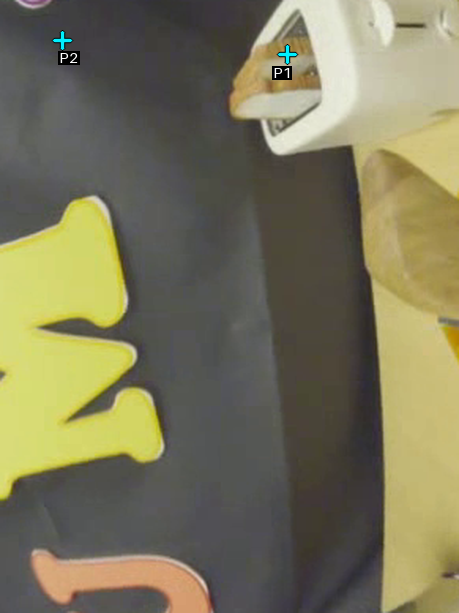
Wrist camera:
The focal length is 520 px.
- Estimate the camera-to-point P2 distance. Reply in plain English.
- The z-distance from the camera to point P2 is 18.7 in.
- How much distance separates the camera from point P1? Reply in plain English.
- Point P1 is at a depth of 14.4 in.
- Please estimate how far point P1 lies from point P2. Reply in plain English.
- The distance from point P1 to point P2 is 11.4 in.
